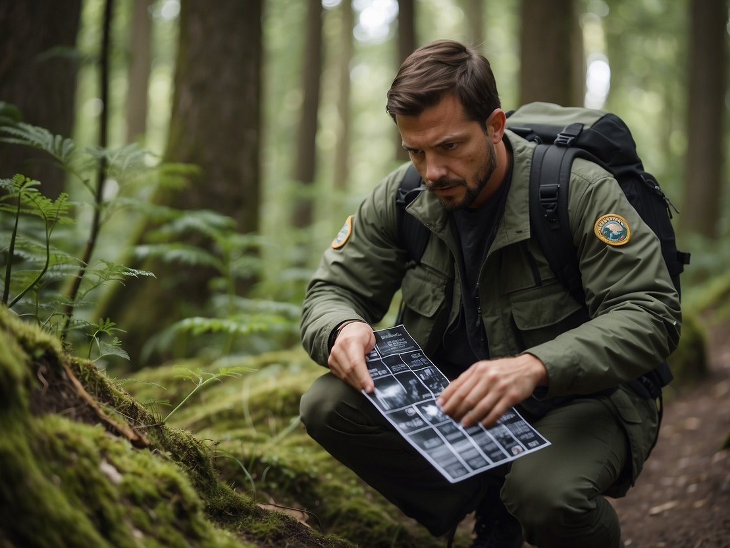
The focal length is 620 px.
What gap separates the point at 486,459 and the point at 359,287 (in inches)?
47.3

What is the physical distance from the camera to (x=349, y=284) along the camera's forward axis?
9.99 ft

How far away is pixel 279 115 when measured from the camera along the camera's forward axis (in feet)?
75.7

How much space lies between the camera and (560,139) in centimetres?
282

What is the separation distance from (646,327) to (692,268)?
12456 mm

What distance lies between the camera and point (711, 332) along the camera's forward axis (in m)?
8.18

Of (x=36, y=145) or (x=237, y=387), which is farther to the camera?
(x=237, y=387)

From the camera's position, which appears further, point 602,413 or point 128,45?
point 128,45

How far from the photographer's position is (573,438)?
2.50 m

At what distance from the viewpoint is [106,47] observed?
4047mm

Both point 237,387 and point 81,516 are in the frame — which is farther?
point 237,387

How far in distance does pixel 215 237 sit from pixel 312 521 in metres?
2.75

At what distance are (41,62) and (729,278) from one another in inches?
366

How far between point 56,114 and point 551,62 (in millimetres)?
5448

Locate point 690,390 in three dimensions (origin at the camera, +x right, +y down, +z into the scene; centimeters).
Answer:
(323, 116, 617)

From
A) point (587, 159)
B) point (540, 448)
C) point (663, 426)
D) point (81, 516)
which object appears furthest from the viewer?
point (663, 426)

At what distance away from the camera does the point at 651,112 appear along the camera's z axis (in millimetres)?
30016

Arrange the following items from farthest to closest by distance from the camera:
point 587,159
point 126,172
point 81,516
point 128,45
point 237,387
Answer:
point 128,45 → point 237,387 → point 126,172 → point 587,159 → point 81,516

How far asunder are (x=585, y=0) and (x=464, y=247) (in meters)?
16.7

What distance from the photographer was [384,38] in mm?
22281

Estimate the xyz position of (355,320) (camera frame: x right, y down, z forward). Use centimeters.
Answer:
(-4, 20, 267)

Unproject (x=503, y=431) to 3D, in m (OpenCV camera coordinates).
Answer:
(0.49, 0.56, 2.21)

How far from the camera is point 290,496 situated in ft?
10.5
